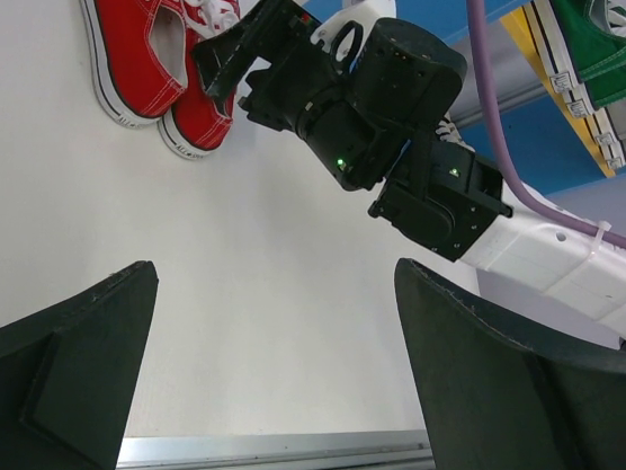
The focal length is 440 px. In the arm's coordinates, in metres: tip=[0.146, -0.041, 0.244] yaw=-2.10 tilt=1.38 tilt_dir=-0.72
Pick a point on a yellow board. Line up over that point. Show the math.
Yellow board: pixel (515, 21)
Spot straight below the gripper: (38, 344)
Gap right in the image ≈ 0.297 m
Gap up in the image ≈ 0.318 m
Image right, in the arm's axes = (cos(yaw), sin(yaw)) = (cos(-2.10), sin(-2.10)) = (-0.505, -0.863)
Image up, in the arm's axes = (-sin(yaw), cos(yaw)) = (0.863, -0.505)
Move = gap right × image right + gap up × image up = 0.297 × (-0.505, -0.863) + 0.318 × (0.863, -0.505) = (0.124, -0.417) m
Target = tip + move = (0.146, -0.041) + (0.124, -0.417) = (0.270, -0.458) m
Distance to move = √(0.124² + (-0.417)²) = 0.435 m
Lined up already (within 0.02 m)? 0.435 ≥ 0.02, so no
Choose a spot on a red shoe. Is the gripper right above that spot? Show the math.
Red shoe: pixel (132, 6)
Spot straight below the gripper: (38, 344)
Gap right in the image ≈ 0.000 m
Gap up in the image ≈ 0.286 m
Image right, in the arm's axes = (cos(yaw), sin(yaw)) = (cos(-2.10), sin(-2.10)) = (-0.505, -0.863)
Image up, in the arm's axes = (-sin(yaw), cos(yaw)) = (0.863, -0.505)
Move = gap right × image right + gap up × image up = 0.000 × (-0.505, -0.863) + 0.286 × (0.863, -0.505) = (0.247, -0.144) m
Target = tip + move = (0.146, -0.041) + (0.247, -0.144) = (0.393, -0.185) m
Distance to move = √(0.247² + (-0.144)²) = 0.286 m
Lined up (within 0.02 m)? 0.286 ≥ 0.02, so no
